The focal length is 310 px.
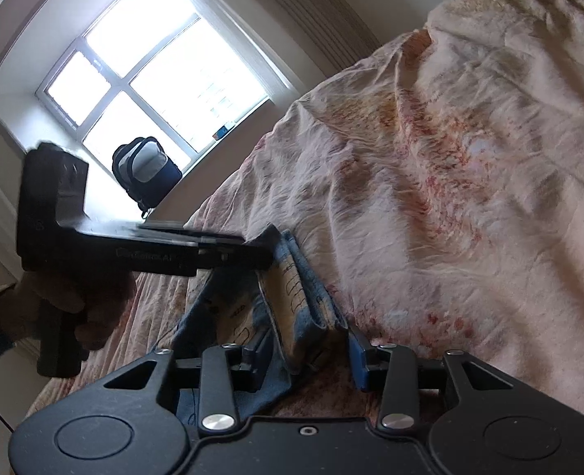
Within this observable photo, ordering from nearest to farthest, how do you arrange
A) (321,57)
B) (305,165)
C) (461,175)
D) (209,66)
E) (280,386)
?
(280,386) < (461,175) < (305,165) < (321,57) < (209,66)

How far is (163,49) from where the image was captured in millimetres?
1850

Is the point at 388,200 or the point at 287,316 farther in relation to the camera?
the point at 388,200

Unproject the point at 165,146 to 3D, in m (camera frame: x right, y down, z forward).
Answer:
(-0.944, -0.689, 2.082)

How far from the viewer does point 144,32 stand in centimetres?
176.4

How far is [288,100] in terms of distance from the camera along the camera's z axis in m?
1.448

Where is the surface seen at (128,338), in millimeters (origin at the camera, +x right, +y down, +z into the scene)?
(-249, 146, 394)

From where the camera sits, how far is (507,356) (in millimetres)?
79

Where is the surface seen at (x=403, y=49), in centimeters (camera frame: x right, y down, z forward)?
(15.3, -27.2, 35.6)

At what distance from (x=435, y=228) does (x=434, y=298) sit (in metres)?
0.046

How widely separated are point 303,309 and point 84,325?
0.166 m

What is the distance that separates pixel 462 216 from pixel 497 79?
0.152 metres

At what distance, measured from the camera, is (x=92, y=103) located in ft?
6.263

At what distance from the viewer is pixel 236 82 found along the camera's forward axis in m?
2.030

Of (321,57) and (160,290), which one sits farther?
(321,57)

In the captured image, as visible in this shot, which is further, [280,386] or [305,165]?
[305,165]

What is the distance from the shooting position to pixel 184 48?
6.154ft

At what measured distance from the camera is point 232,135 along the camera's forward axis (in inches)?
60.97

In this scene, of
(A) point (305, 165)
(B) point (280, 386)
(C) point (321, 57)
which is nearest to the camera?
(B) point (280, 386)

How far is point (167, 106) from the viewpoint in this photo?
2.029 metres

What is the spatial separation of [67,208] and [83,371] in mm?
474

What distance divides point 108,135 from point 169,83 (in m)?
0.640

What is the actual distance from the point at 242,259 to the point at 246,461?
161mm
